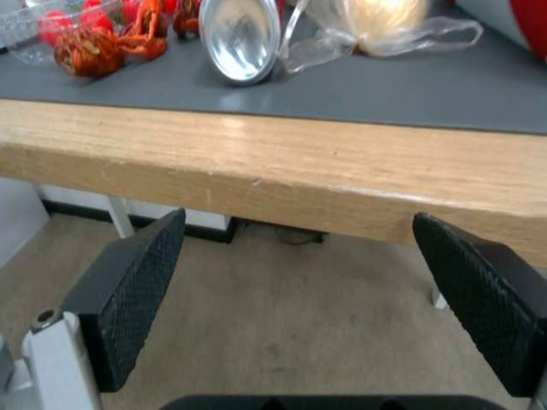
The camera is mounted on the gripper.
Query: Estimate depth: the can at (x=243, y=36).
A) 13.6cm
B) 20.2cm
C) 29.9cm
D) 44.2cm
Result: B
Query: Seen from the camera, which is farther off, the spot at pixel (x=322, y=319) or the spot at pixel (x=424, y=104)?
A) the spot at pixel (x=424, y=104)
B) the spot at pixel (x=322, y=319)
Result: B
Query: Give me the direct distance from the spot at pixel (x=514, y=280) to the can at (x=243, y=36).
A) 9.3cm
B) 26.8cm
C) 18.8cm
D) 13.3cm
Result: C
